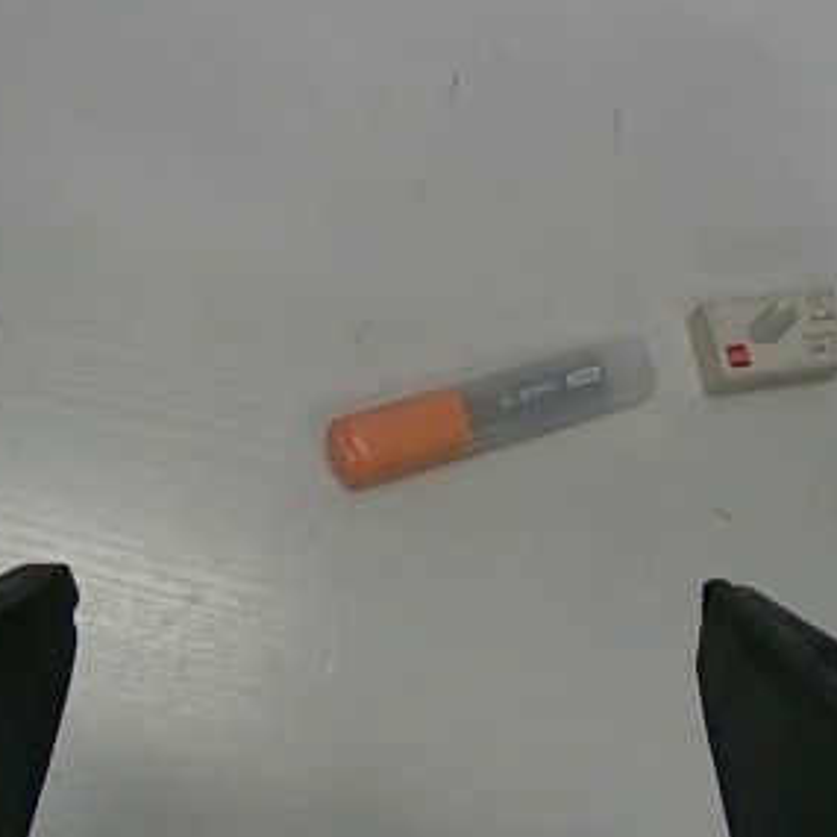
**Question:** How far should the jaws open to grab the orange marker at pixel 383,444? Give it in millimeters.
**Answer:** roughly 24 millimeters

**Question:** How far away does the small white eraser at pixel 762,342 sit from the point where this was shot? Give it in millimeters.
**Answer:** About 411 millimeters from the camera.

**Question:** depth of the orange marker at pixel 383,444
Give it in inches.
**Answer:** The camera is 14.7 inches from the orange marker at pixel 383,444.

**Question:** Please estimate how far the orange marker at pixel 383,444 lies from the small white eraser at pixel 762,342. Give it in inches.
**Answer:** That's roughly 5.7 inches.

